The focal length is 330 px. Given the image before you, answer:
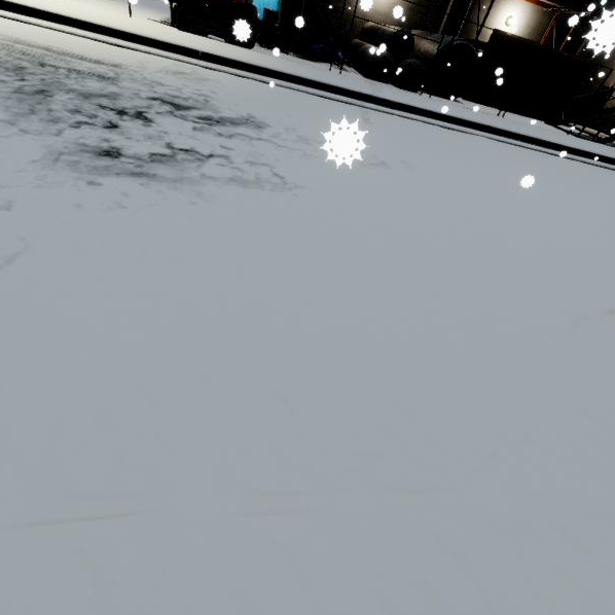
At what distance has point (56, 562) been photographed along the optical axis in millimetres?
1046

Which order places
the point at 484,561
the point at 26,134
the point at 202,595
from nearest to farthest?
the point at 202,595 < the point at 484,561 < the point at 26,134

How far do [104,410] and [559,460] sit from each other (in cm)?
229

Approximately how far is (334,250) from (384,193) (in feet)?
5.74

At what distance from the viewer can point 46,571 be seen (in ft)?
3.37

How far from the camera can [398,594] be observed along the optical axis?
1175 millimetres

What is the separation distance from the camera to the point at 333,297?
2354 mm

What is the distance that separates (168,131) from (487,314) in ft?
13.7

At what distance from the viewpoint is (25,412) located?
1.35 m

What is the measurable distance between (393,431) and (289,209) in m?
2.33

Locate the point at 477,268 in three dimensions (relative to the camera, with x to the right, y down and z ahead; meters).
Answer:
(1.67, -0.38, 3.21)

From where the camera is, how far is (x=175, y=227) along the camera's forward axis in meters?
2.56

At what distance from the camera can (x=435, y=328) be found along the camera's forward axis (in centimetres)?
236

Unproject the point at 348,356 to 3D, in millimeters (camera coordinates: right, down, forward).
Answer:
(243, 290, 1958)

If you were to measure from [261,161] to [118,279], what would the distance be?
2.61m

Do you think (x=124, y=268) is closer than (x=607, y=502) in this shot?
No

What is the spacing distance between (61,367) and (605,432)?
3.00 m

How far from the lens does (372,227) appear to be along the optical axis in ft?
11.0

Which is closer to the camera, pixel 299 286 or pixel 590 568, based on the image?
pixel 590 568

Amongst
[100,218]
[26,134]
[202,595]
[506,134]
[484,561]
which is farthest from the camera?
[506,134]

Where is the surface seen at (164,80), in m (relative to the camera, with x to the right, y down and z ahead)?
(-2.58, -4.09, 5.94)

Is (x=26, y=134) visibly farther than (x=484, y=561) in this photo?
Yes

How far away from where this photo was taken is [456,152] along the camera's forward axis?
22.8ft
